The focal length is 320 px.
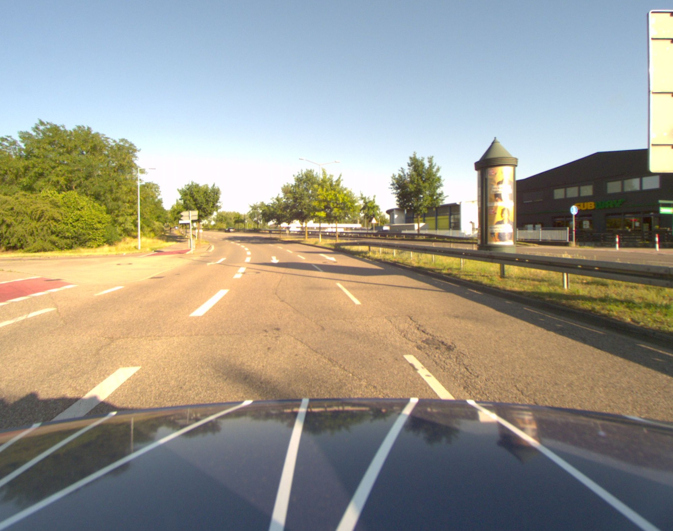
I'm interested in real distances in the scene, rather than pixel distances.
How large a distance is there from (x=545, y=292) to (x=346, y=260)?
10.9 metres

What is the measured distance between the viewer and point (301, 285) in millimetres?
10369

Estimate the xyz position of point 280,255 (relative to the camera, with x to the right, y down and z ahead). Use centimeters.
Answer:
(-414, -79, 2289)

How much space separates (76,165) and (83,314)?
36.6m

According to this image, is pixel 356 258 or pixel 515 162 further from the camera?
pixel 356 258

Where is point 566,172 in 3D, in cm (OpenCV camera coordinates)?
(2268, -937, 3374)

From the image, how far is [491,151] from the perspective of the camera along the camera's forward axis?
48.3 feet

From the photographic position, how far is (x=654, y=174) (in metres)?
6.42

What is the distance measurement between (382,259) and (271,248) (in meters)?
16.8

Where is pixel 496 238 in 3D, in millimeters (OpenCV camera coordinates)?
(6860, -1215, 14673)

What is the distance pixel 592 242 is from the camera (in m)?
29.7

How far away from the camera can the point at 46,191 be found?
32878 millimetres

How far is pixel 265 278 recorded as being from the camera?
12343 millimetres

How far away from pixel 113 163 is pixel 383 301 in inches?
1749

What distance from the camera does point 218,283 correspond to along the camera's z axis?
36.2ft

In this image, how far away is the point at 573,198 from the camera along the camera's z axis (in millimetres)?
33254

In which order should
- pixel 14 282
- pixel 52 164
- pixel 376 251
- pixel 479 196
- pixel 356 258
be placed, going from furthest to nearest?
pixel 52 164 → pixel 376 251 → pixel 356 258 → pixel 479 196 → pixel 14 282

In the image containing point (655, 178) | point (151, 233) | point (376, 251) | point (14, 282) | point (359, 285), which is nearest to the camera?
point (655, 178)

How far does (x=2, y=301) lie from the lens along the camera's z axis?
775 centimetres

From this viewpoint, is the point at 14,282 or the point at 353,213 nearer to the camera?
the point at 14,282

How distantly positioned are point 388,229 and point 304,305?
43.1 m

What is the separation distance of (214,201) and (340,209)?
17359 millimetres

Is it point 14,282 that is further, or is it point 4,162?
point 4,162
